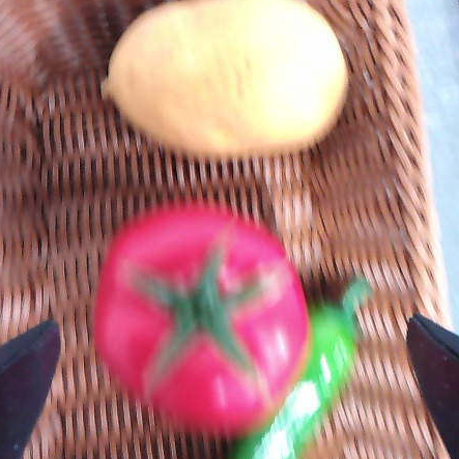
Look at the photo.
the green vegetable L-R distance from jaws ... Right 0.018 meters.
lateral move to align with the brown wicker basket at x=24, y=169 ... Left 0.097 meters.
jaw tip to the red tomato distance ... 0.036 meters.
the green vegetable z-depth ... 0.198 meters.
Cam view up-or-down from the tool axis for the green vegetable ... Down.
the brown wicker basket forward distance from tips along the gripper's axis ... 0.103 meters.
